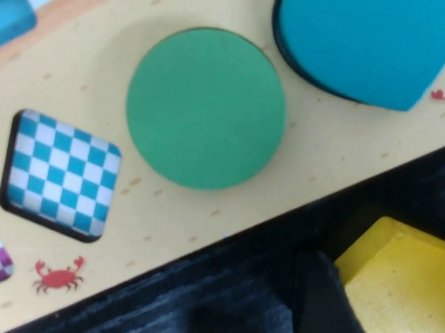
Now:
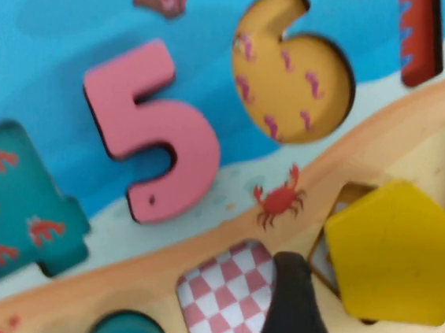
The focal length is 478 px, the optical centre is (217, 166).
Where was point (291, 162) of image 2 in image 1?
out of view
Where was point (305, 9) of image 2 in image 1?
out of view
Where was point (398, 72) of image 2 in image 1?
out of view
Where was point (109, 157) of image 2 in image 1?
out of view
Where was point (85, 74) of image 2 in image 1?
out of view
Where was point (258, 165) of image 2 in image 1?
out of view
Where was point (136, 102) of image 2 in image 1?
out of view
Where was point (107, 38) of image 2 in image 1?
out of view
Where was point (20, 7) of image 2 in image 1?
out of view
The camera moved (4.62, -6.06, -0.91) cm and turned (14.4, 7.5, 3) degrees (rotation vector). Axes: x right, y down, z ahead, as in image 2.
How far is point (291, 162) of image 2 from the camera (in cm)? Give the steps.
In image 1: out of view, so can't triangulate
Depth by eye ≈ 12.5 cm
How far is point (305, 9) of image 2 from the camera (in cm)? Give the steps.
In image 1: out of view, so can't triangulate
Depth by eye ≈ 12.6 cm
